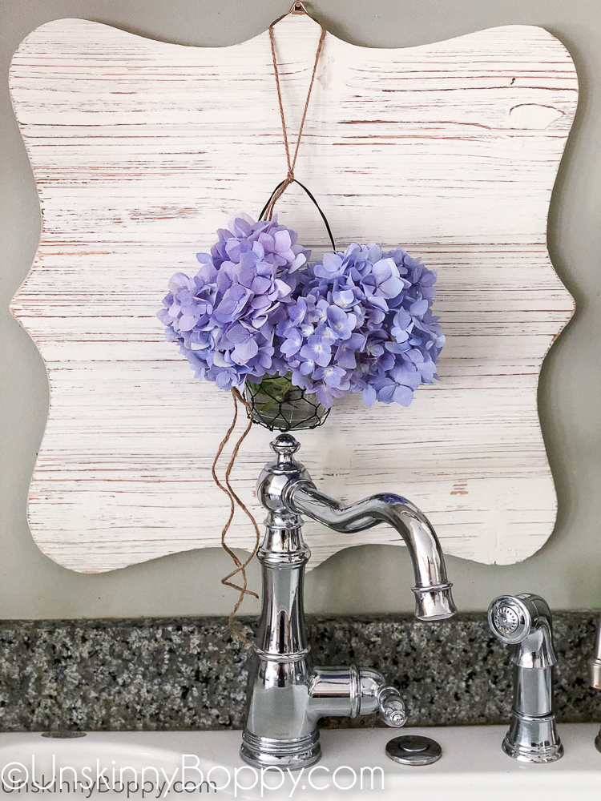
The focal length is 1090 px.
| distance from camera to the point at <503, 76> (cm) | 105 |
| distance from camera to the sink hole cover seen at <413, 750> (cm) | 104 |
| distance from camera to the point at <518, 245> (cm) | 107 |
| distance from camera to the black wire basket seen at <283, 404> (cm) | 98 |
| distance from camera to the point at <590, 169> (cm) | 108 |
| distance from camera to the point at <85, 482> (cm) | 107 |
